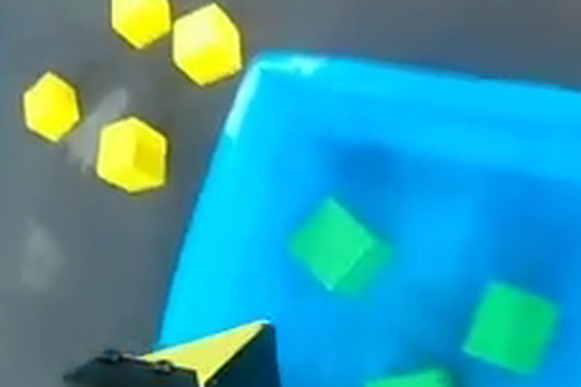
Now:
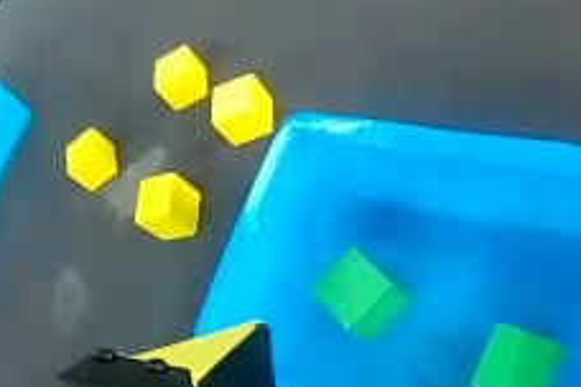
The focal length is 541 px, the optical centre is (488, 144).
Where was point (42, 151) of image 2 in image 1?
[1, 100]
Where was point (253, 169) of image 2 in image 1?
[222, 113]
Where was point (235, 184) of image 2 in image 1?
[203, 129]
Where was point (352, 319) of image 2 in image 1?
[335, 278]
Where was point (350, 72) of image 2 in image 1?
[322, 2]
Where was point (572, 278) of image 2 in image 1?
[565, 230]
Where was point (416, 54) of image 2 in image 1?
out of view
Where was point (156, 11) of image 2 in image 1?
out of view
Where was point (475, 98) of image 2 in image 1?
[458, 30]
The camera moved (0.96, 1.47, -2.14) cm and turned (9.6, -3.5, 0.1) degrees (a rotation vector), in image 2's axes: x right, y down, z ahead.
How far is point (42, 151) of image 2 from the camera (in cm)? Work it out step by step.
Match in image 1: (1, 100)
Lens distortion: too large to triangulate
Depth: about 37.2 cm
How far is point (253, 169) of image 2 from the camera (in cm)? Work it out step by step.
Match in image 1: (222, 113)
Lens distortion: too large to triangulate
Depth: about 31.8 cm
